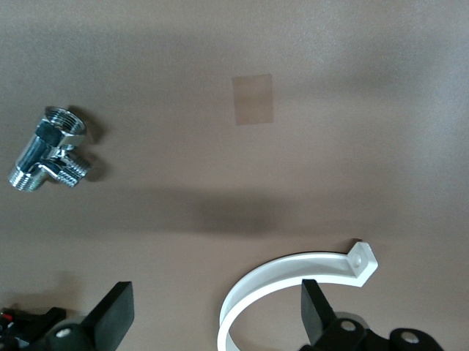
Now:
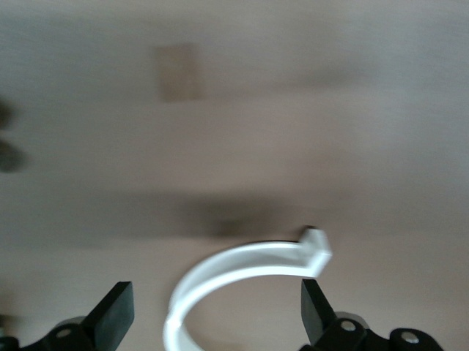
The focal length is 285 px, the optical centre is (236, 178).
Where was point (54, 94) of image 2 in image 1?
[144, 115]
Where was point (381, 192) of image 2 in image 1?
[426, 210]
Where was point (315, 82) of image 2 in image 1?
[373, 109]
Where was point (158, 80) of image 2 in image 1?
[235, 105]
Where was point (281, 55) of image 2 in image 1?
[344, 86]
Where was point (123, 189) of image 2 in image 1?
[191, 199]
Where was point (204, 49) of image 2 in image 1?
[277, 80]
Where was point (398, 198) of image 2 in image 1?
[442, 216]
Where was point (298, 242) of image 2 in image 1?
[346, 254]
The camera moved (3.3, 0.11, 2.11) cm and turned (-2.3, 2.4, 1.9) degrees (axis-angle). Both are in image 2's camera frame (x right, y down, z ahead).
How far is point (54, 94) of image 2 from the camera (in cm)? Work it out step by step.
Same point in image 1: (144, 115)
Lens distortion: small
Corrected for the turn = (144, 115) rotated by (2.3, -2.4, -1.9) degrees = (127, 105)
Parallax in x = 127 - 54 = 73 px
Pixels from centre = 127 - 236 = -109 px
Depth = (focal length * move right - pixels from centre * move ahead) / parallax = (285 * 3.3 - (-109) * 2.11) / 73 = (940.5 - (-229.99)) / 73 = 1170.49 / 73 = 16.0 cm
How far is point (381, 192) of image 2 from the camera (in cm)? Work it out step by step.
Same point in image 1: (426, 210)
Lens distortion: small
Corrected for the turn = (426, 210) rotated by (2.3, -2.4, -1.9) degrees = (409, 192)
Parallax in x = 409 - 381 = 28 px
Pixels from centre = 409 - 236 = 173 px
Depth = (focal length * move right - pixels from centre * move ahead) / parallax = (285 * 3.3 - 173 * 2.11) / 28 = (940.5 - 365.03) / 28 = 575.47 / 28 = 20.6 cm
